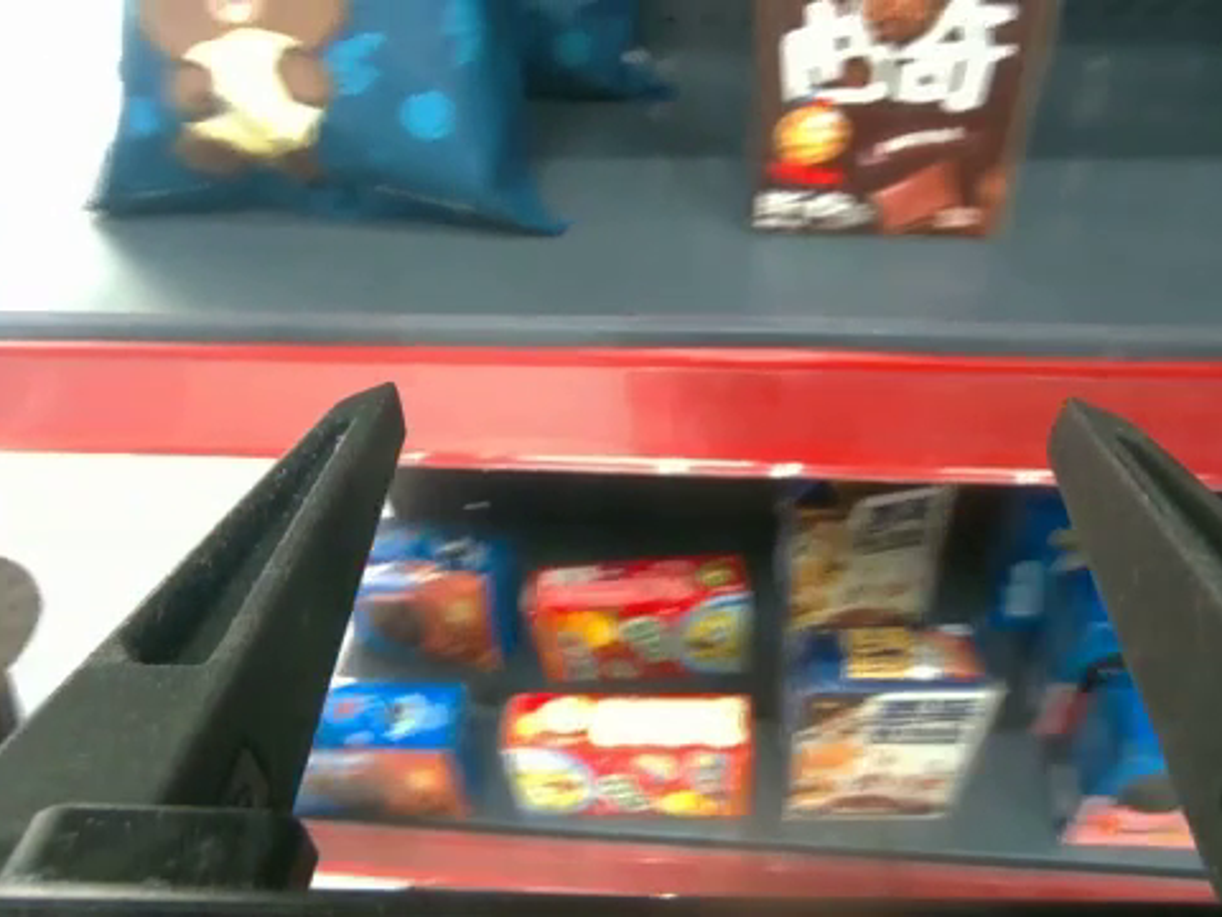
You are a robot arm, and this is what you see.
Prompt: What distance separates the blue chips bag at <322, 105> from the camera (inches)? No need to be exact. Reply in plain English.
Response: The blue chips bag at <322, 105> sits 12 in from the camera.

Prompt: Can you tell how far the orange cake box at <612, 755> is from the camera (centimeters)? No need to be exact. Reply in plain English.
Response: The orange cake box at <612, 755> is at a depth of 53 cm.

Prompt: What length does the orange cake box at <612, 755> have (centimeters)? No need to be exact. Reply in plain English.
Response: The true length of the orange cake box at <612, 755>, not its pixel size, is 16 cm.

